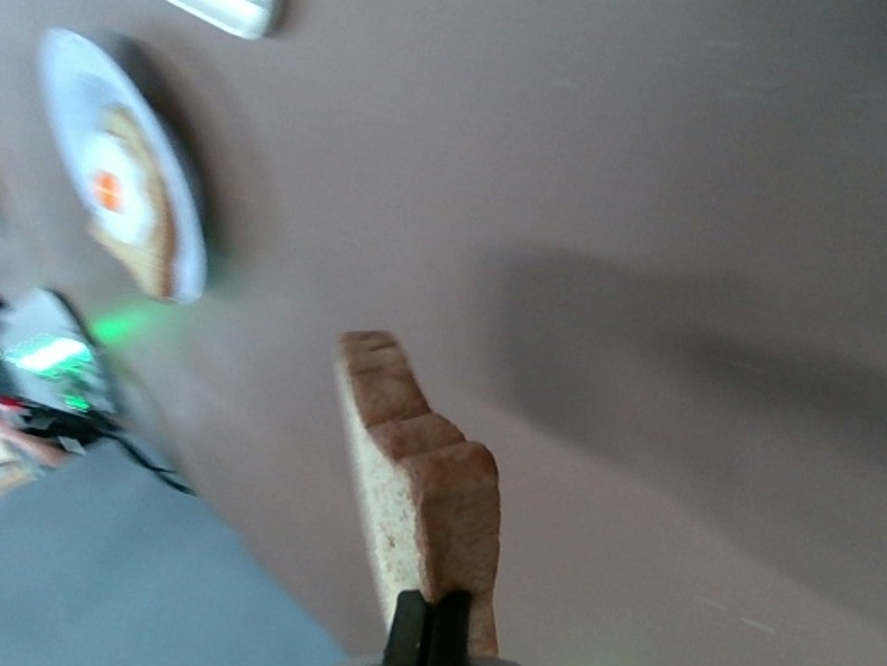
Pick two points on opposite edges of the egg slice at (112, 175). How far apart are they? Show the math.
Actual size ≈ 8.9 cm
Opposite edges: (101, 134), (132, 243)
Apparent size = √((132 − 101)² + (243 − 134)²) = 113 px
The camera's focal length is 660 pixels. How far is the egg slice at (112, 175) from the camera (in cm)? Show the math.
Depth = focal length × actual size ÷ apparent size = 660 × 8.9 ÷ 113 = 52.0 cm
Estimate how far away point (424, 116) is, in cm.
32.7
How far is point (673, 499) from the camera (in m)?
0.334
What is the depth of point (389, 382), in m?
0.186
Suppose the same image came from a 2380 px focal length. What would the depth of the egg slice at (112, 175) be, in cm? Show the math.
Depth = focal length × actual size ÷ apparent size = 2380 × 8.9 ÷ 113 = 187.5 cm
